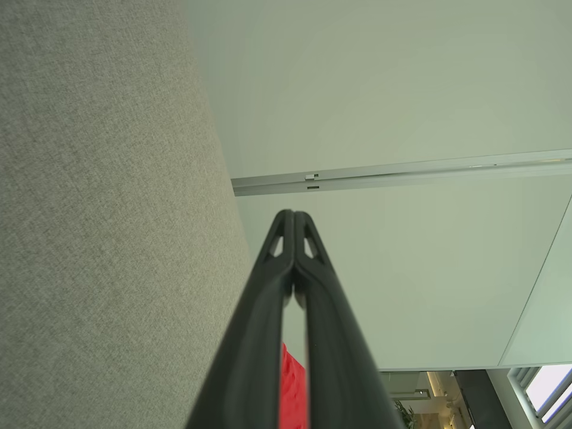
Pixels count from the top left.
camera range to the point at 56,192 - 15.4 cm
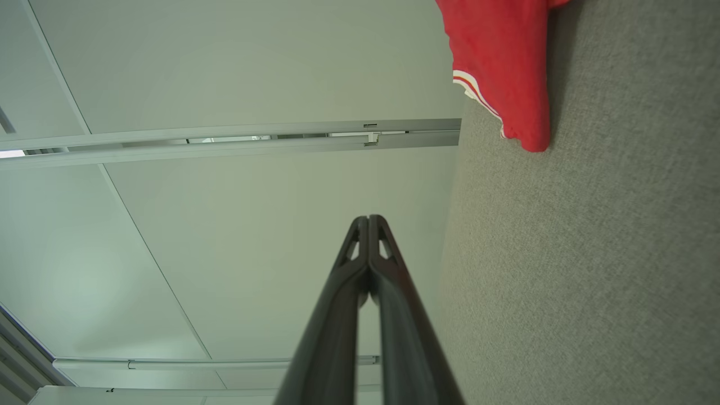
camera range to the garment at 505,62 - 16.2 cm
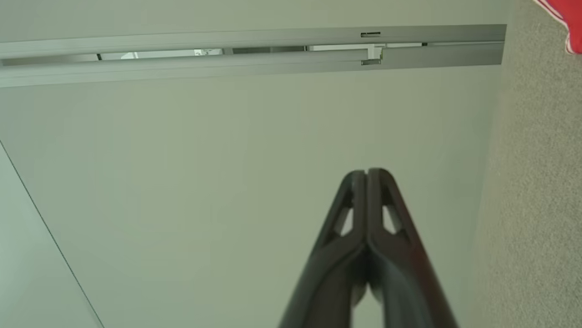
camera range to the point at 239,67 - 46.7 cm
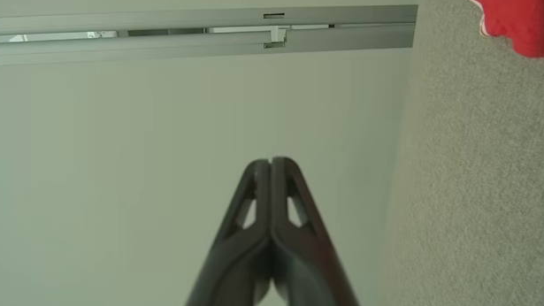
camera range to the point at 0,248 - 56.6 cm
